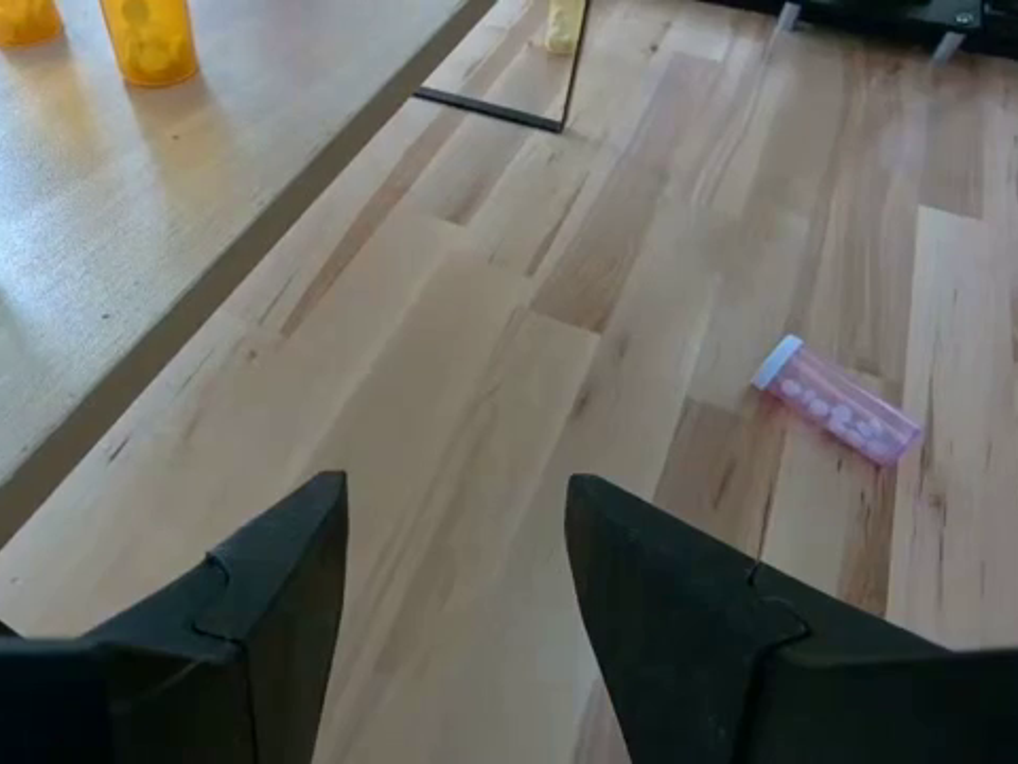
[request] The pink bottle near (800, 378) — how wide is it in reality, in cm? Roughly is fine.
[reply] 2 cm
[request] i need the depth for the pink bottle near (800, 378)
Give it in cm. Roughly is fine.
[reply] 29 cm
